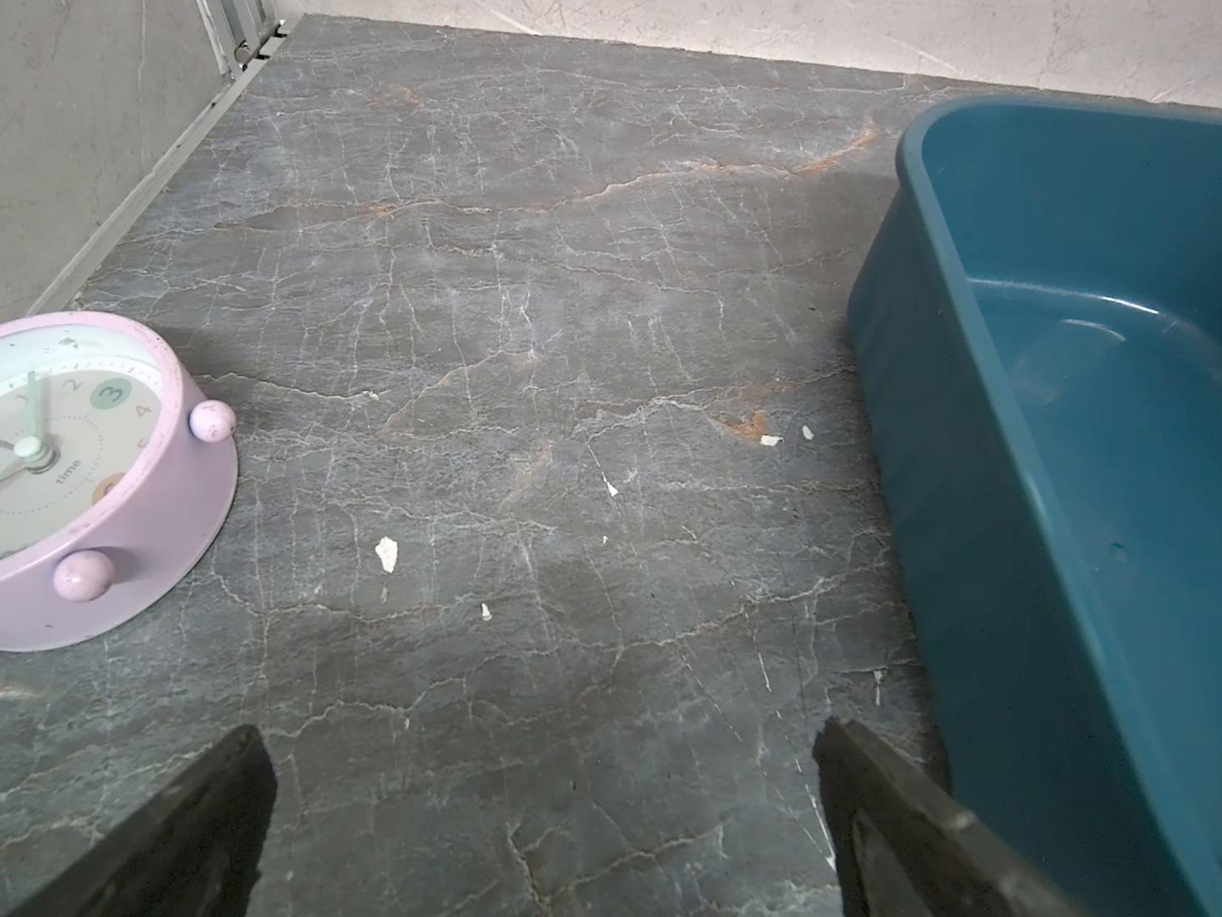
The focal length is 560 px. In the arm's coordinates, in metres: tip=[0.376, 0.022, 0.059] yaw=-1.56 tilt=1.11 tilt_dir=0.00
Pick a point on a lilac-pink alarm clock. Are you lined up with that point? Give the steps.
Lilac-pink alarm clock: at (10, 487)
Going straight down, the gripper lands at: (541, 806)
Offset right in the image ≈ -0.141 m
Offset up in the image ≈ 0.065 m
Image right, in the arm's axes = (cos(yaw), sin(yaw)) = (cos(-1.56), sin(-1.56)) = (0.011, -1.000)
Image up, in the arm's axes = (-sin(yaw), cos(yaw)) = (1.000, 0.011)
Move = offset right × image right + offset up × image up = -0.141 × (0.011, -1.000) + 0.065 × (1.000, 0.011) = (0.063, 0.142) m
Goal = tip + move = (0.376, 0.022) + (0.063, 0.142) = (0.439, 0.164) m
Distance to move = √(0.063² + 0.142²) = 0.155 m
Lined up (within 0.02 m)? 0.155 ≥ 0.02, so no
